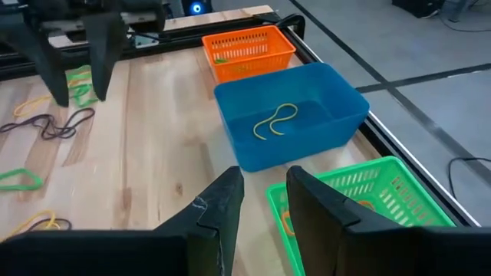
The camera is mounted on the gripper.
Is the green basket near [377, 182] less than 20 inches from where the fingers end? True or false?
true

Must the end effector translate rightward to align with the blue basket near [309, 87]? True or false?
true

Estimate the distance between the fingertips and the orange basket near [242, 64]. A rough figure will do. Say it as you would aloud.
fourteen inches

